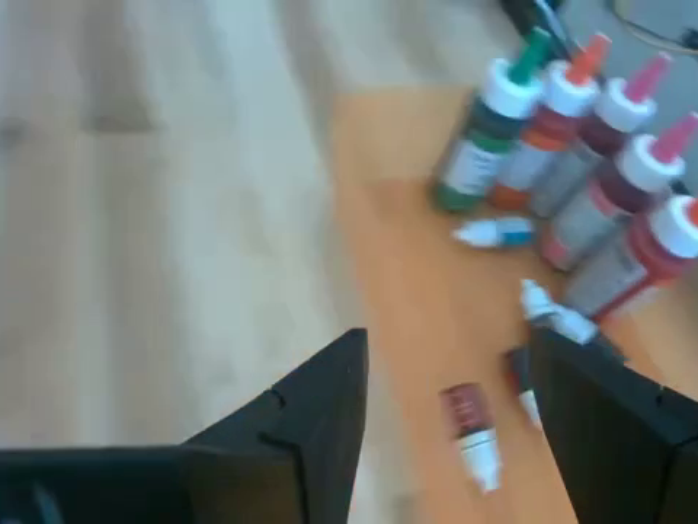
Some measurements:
| the tall bottles at pixel (576, 160) vertical misalignment, end effector frame | Up 16 mm. |
| the tall bottles at pixel (576, 160) depth (from camera) | 280 mm. |
| left/right shift for the tall bottles at pixel (576, 160) | Right 91 mm. |
